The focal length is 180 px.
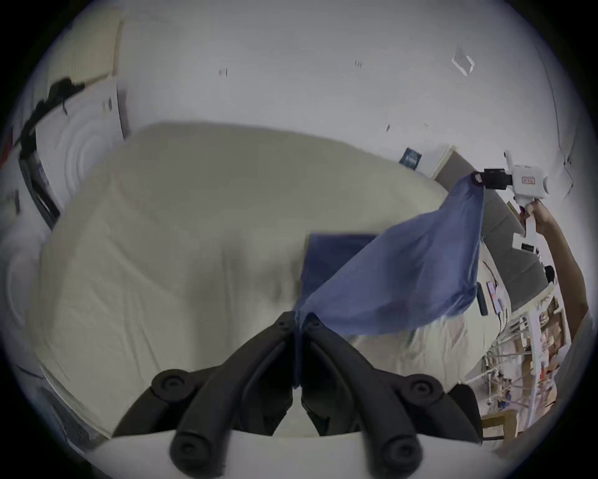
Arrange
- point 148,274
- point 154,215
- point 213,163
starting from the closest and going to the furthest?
point 148,274 → point 154,215 → point 213,163

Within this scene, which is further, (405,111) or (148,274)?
(405,111)

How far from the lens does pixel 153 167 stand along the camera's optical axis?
0.40m

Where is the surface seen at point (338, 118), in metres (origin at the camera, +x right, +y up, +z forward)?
(0.218, 0.684, 0.822)

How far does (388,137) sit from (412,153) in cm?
26.1

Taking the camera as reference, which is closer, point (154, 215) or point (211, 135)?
point (154, 215)

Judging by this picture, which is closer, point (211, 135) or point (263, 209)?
point (263, 209)

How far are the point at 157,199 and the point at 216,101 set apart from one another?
0.71 metres

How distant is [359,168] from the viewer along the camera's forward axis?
0.71 meters

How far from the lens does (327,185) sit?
537mm

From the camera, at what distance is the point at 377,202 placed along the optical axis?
56.0 centimetres

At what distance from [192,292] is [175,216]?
184mm

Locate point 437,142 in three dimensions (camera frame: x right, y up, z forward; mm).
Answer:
(1021, 723, 913)

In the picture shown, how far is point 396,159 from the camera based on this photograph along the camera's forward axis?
1.05 meters

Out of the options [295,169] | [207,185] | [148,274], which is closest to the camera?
[148,274]

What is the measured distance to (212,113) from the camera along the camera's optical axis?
71.1 centimetres

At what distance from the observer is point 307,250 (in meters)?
0.36

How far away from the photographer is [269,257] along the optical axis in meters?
0.33

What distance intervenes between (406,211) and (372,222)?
0.23 meters

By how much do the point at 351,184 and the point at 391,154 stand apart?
0.74 meters

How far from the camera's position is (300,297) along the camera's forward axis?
297 millimetres

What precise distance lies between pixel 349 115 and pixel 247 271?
3.238 ft

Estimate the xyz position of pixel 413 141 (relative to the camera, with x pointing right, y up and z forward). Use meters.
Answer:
(0.792, 0.682, 0.932)
